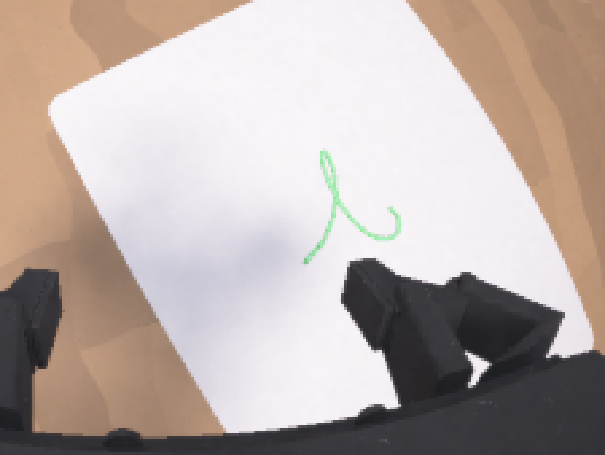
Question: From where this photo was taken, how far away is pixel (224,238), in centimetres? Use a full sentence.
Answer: Relative to the camera, pixel (224,238) sits at a depth of 28.8 centimetres.

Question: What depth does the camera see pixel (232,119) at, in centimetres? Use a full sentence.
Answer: From the lens, pixel (232,119) is about 29.8 centimetres away.

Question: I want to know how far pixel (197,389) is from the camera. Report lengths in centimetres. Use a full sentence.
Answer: In camera coordinates, pixel (197,389) has a depth of 27.3 centimetres.

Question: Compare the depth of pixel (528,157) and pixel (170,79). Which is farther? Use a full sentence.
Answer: Given pixel (528,157) and pixel (170,79), the farther one from the lens is pixel (528,157).

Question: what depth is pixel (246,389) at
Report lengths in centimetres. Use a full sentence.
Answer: Pixel (246,389) has a depth from the camera of 28.2 centimetres.

